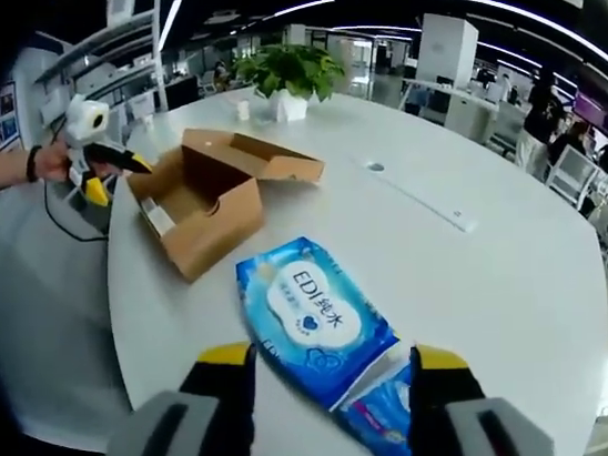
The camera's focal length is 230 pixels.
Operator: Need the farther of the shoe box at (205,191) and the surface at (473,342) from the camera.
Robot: shoe box at (205,191)
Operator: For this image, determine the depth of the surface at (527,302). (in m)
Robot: 0.224
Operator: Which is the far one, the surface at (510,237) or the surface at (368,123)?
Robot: surface at (368,123)
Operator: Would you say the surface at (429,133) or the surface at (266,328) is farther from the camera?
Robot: surface at (429,133)
